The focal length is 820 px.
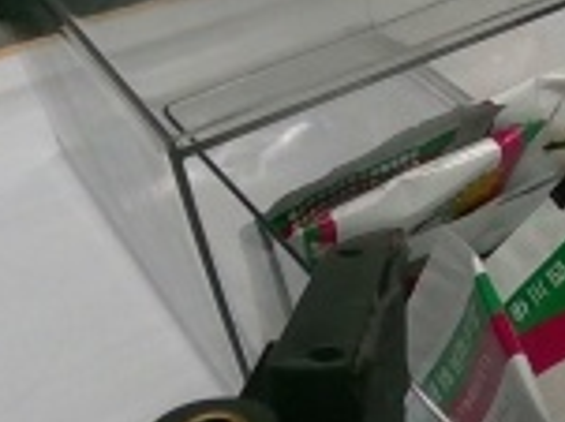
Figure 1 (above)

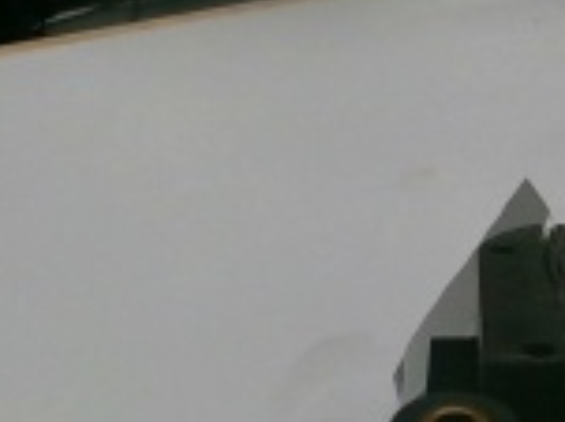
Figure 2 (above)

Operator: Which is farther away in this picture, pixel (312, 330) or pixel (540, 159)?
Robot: pixel (540, 159)
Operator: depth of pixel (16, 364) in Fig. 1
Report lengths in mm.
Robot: 279
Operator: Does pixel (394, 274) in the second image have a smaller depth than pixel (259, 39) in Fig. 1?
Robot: Yes.
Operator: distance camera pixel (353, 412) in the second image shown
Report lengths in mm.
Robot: 186
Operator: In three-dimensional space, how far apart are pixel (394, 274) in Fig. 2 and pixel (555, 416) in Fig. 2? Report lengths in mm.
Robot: 139
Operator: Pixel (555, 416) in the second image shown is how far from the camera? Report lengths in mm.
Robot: 77
